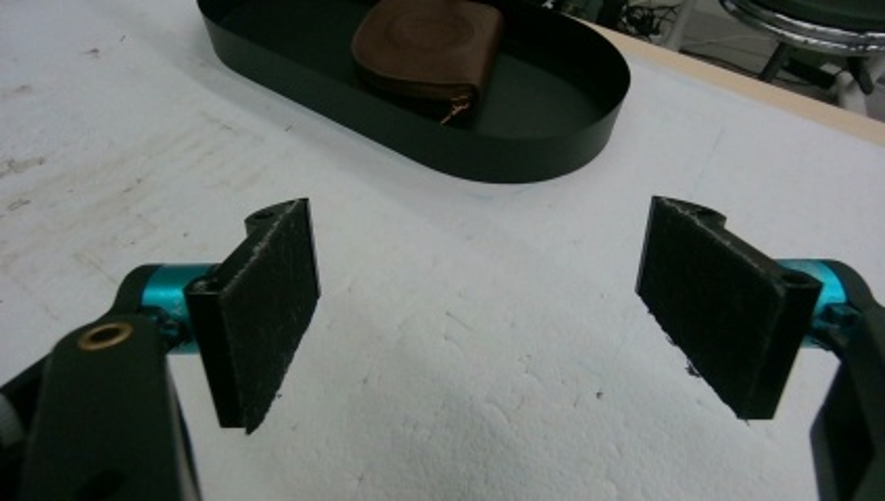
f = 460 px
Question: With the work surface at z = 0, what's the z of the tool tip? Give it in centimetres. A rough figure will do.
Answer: 7

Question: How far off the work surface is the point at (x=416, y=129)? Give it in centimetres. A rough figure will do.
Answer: 2

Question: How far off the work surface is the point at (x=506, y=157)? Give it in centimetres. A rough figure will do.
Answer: 2

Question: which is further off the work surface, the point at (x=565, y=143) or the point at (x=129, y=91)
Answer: point at (x=565, y=143)

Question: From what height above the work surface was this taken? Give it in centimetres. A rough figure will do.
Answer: 16

